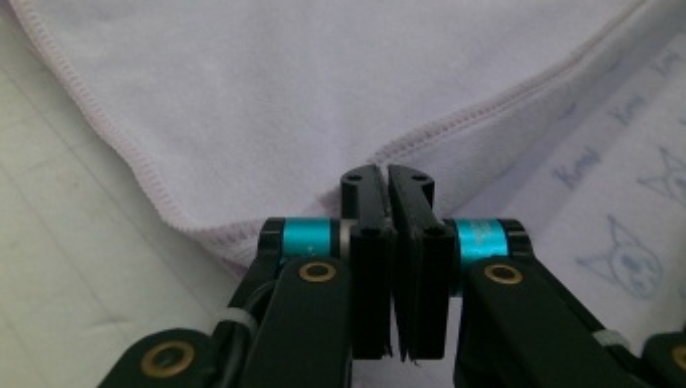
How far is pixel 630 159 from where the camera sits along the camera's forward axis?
18.0 cm

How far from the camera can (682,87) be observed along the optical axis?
21.7 centimetres

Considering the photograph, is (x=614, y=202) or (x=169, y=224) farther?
(x=614, y=202)

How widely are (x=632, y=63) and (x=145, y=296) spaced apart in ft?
0.81

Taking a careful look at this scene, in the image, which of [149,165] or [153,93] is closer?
[149,165]

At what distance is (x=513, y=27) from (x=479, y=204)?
0.374 feet

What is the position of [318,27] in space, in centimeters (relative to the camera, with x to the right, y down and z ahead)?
(-1.1, -7.8, 20.1)

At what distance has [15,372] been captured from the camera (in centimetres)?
10.9

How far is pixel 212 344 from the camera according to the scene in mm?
59

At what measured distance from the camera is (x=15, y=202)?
5.41 inches

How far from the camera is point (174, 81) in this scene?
0.555ft

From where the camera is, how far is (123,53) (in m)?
0.17

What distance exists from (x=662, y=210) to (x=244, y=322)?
17.0cm

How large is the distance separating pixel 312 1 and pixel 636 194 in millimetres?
165

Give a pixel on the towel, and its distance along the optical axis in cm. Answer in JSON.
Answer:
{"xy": [336, 53], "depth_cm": 19.4}

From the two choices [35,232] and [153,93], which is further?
[153,93]

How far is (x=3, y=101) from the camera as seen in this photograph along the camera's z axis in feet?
0.53

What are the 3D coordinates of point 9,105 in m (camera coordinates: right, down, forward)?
(-0.125, -0.033, 0.161)
